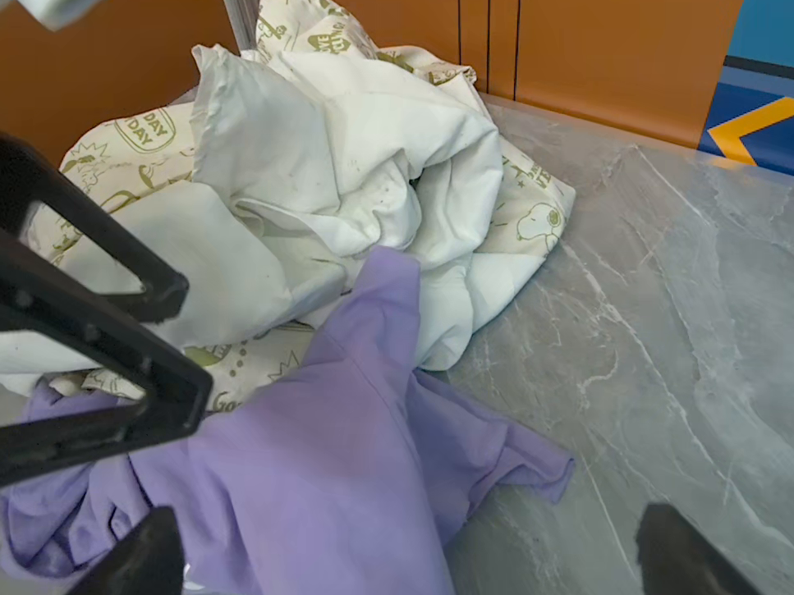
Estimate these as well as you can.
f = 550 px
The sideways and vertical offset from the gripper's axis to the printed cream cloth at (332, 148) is 45 mm to the left and 33 mm down.
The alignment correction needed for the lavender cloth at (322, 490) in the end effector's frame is 35 mm to the left and 112 mm down.
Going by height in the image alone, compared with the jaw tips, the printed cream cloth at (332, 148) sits higher.
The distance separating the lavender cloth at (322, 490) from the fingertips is 152 mm.
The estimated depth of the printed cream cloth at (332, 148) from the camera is 348 mm.
